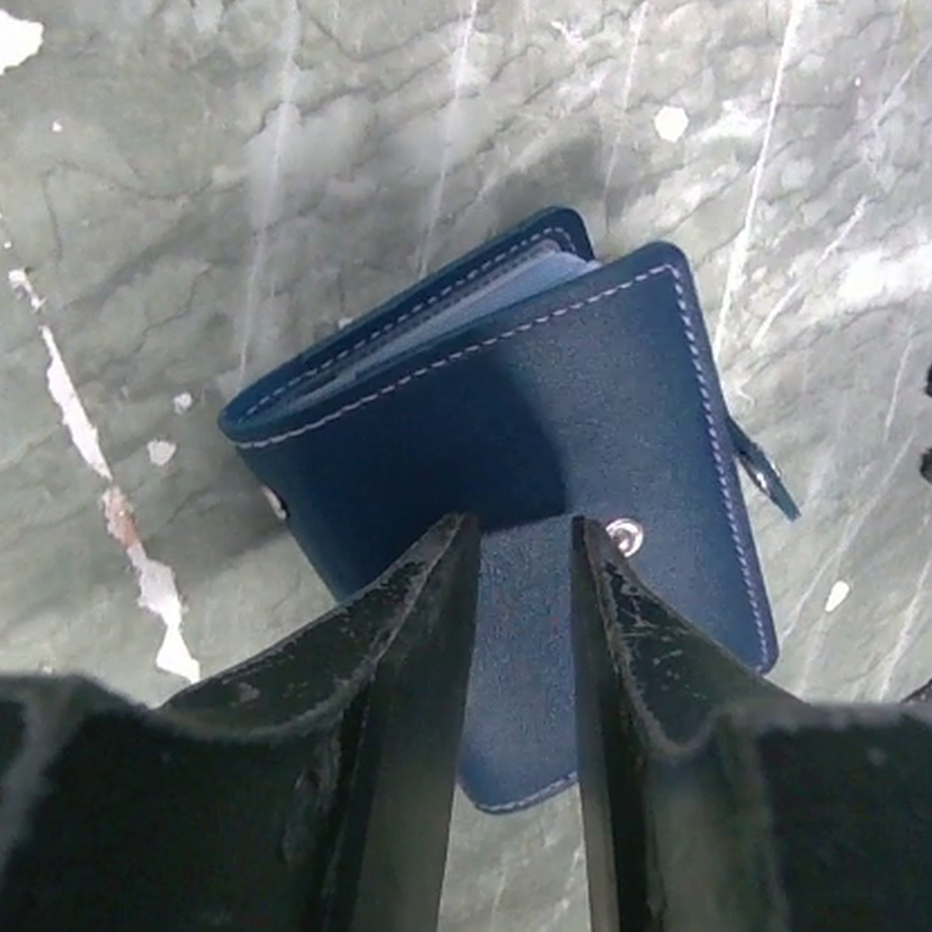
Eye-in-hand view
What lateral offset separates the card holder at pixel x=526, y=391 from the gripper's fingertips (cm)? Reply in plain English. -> Probably 0.6 cm left.
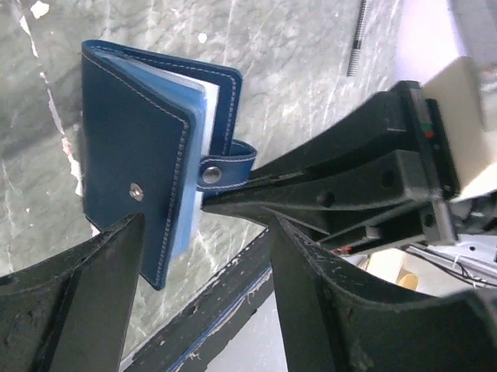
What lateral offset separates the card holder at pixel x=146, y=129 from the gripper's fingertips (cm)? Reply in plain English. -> Probably 3.3 cm left.
